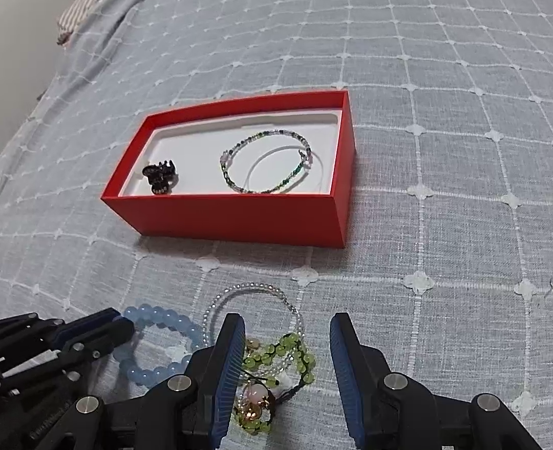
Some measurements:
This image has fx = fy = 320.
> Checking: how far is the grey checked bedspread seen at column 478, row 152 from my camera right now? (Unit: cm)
21.3cm.
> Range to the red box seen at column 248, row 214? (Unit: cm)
19.2cm.
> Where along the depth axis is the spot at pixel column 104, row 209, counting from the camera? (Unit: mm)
297mm.
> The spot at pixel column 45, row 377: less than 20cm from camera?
Yes.
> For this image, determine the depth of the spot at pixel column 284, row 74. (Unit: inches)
13.6in.
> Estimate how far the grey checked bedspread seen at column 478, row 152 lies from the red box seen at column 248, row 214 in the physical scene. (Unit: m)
0.190m.
